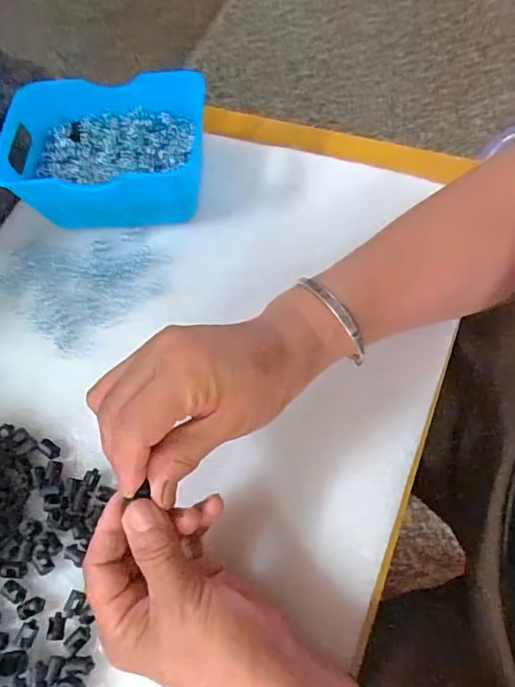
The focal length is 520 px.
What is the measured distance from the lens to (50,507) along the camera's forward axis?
1.080 ft

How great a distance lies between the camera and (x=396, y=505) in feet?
1.039

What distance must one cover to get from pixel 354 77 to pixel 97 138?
2.939 feet

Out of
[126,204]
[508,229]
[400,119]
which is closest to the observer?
[508,229]

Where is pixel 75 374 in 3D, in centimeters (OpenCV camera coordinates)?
(-13.0, 2.3, 37.4)

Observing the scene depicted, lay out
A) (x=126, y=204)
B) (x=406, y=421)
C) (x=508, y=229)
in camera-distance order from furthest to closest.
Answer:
1. (x=126, y=204)
2. (x=406, y=421)
3. (x=508, y=229)

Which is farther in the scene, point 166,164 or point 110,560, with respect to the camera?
point 166,164

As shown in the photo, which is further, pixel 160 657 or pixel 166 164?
pixel 166 164

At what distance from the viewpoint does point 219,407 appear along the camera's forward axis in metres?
0.257

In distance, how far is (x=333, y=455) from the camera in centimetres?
33.7

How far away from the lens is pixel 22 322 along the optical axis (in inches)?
15.73

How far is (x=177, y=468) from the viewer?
0.850 ft

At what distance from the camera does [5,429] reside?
0.357 m

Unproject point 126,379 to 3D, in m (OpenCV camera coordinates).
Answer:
(-0.064, 0.018, 0.257)

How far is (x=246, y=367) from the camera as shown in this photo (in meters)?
0.256

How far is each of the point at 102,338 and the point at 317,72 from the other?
1.052 metres

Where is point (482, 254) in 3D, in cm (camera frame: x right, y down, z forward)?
(13.4, -5.3, 31.4)

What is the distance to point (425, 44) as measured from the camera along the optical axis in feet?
3.843

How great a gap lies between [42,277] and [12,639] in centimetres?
25.3

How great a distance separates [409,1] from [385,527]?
4.314 ft

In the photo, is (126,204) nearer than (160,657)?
No

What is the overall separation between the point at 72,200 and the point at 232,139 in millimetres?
149

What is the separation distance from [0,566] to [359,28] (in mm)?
1292
